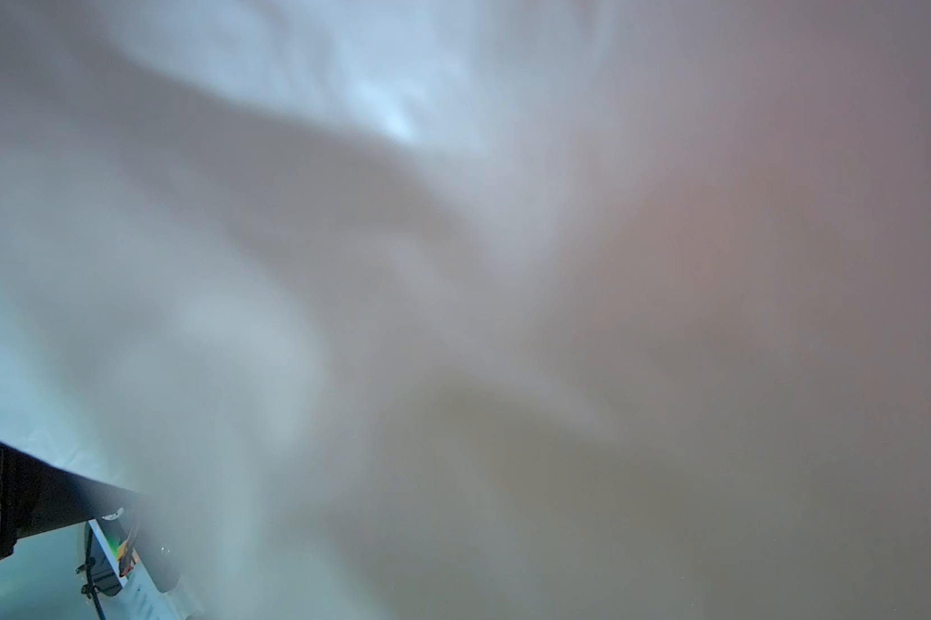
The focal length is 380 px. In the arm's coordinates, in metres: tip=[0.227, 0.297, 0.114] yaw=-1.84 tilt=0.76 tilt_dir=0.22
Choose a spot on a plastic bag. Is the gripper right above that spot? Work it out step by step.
Plastic bag: pixel (654, 373)
Spot straight below the gripper: (600, 451)
Offset right in the picture: about 0.027 m
Offset up in the picture: about 0.034 m
Picture right, in the arm's axes = (cos(yaw), sin(yaw)) = (cos(-1.84), sin(-1.84)) = (-0.266, -0.964)
Picture up, in the arm's axes = (-sin(yaw), cos(yaw)) = (0.964, -0.266)
Move = offset right * picture right + offset up * picture up = 0.027 * (-0.266, -0.964) + 0.034 * (0.964, -0.266) = (0.026, -0.035) m
Goal = tip + move = (0.227, 0.297) + (0.026, -0.035) = (0.253, 0.262) m
Distance to move = sqrt(0.026^2 + (-0.035)^2) = 0.044 m
Lined up (within 0.02 m)? 0.044 >= 0.02, so no
